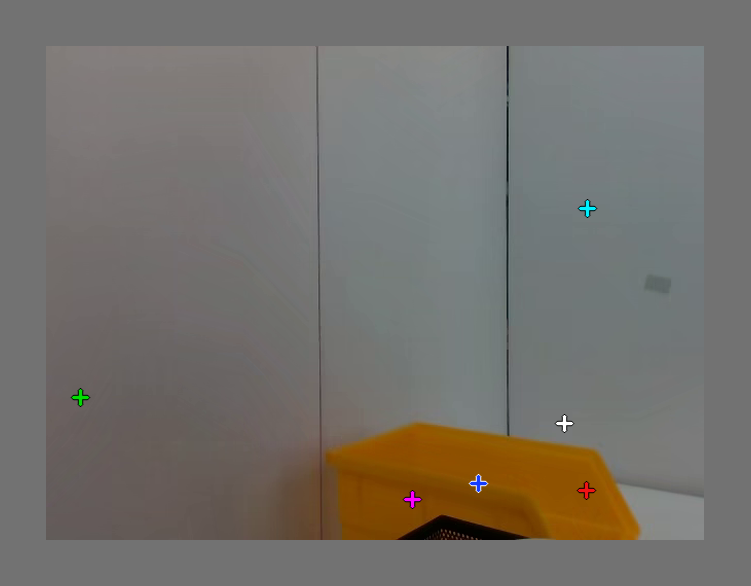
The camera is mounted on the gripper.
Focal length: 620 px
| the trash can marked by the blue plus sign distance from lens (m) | 0.444 |
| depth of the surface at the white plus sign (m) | 0.874 |
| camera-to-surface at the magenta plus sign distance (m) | 0.480 |
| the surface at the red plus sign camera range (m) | 0.524 |
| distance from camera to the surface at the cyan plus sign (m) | 0.848 |
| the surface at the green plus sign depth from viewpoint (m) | 0.403 |
